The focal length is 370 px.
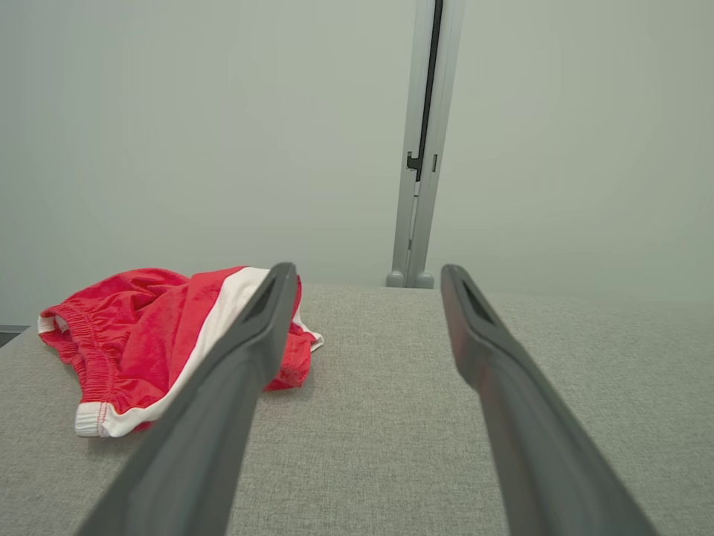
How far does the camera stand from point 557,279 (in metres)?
0.84

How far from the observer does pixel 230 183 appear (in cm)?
72.8

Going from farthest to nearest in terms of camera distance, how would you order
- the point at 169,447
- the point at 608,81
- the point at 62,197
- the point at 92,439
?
the point at 62,197
the point at 608,81
the point at 92,439
the point at 169,447

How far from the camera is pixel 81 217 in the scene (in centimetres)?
74.1

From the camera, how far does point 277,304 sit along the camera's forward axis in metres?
0.09

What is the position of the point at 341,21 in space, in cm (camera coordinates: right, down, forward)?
(-2.7, -43.3, 61.9)

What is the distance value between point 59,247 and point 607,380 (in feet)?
3.23

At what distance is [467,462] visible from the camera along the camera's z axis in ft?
0.82

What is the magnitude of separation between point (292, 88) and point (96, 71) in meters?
0.36

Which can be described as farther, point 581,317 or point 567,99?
point 567,99

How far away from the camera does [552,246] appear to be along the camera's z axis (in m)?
0.81

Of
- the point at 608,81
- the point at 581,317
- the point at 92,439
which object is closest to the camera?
the point at 92,439

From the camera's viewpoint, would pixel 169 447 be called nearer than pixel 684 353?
Yes

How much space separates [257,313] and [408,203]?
0.70m

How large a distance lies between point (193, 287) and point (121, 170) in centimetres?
57.1

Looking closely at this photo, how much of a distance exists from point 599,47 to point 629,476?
72.7 cm

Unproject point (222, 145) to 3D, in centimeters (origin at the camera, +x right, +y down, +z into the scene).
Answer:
(-26.2, -23.9, 69.7)

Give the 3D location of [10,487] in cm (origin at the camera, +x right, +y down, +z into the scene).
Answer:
(-21.9, 13.9, 22.0)

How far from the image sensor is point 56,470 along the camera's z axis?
23.2 centimetres

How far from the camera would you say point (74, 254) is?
0.77 meters

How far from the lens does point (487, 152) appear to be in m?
0.72

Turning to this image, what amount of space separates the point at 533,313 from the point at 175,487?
0.46 meters

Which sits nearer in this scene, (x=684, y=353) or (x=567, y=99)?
(x=684, y=353)
